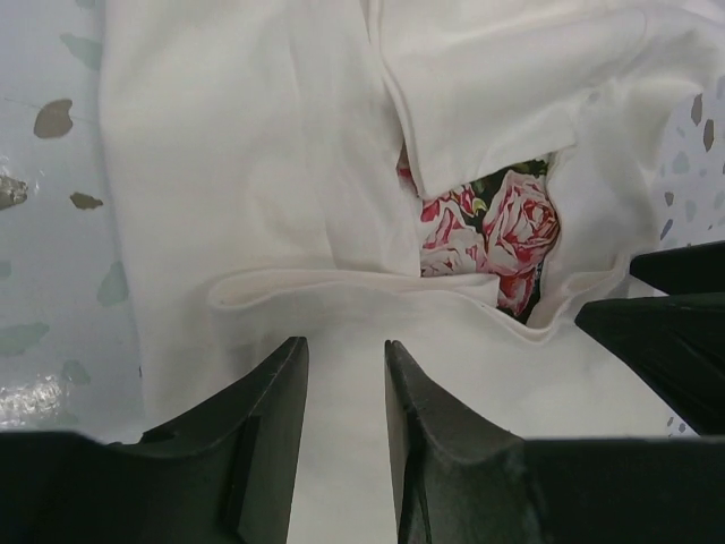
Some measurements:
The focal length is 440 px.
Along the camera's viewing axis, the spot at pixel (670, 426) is 328 millimetres out.
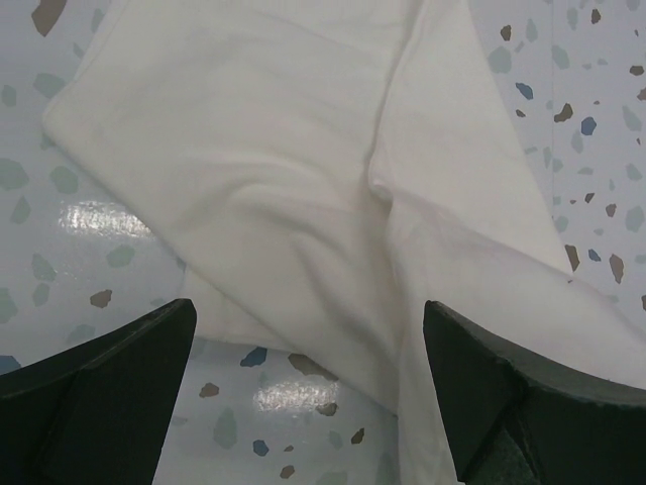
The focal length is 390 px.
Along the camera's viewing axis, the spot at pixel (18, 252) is 195 millimetres out.
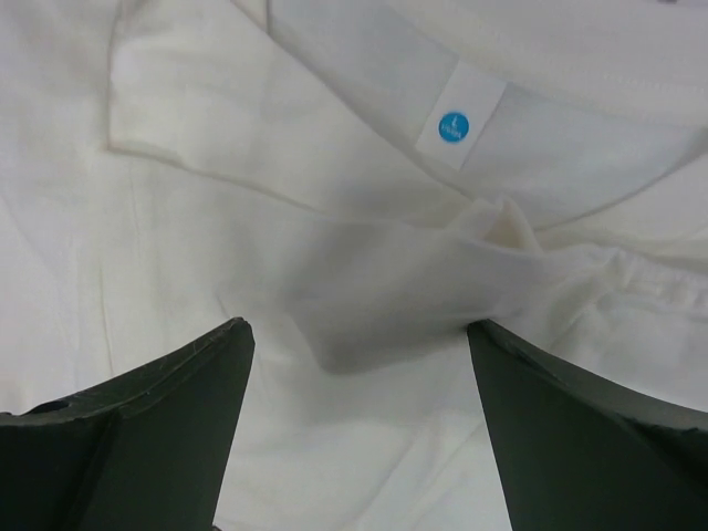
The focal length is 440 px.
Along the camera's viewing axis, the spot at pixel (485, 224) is 132 millimetres out.
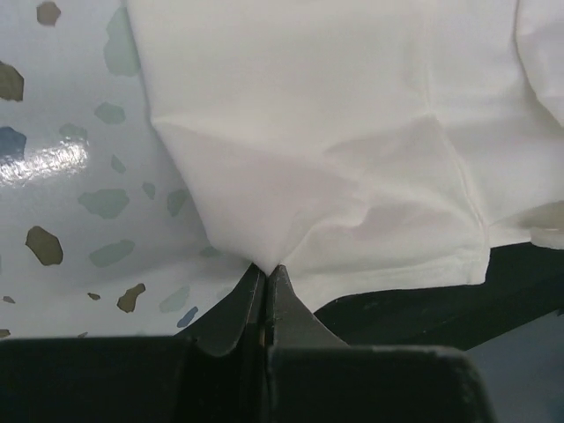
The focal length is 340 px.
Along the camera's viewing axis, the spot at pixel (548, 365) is 388 millimetres out.
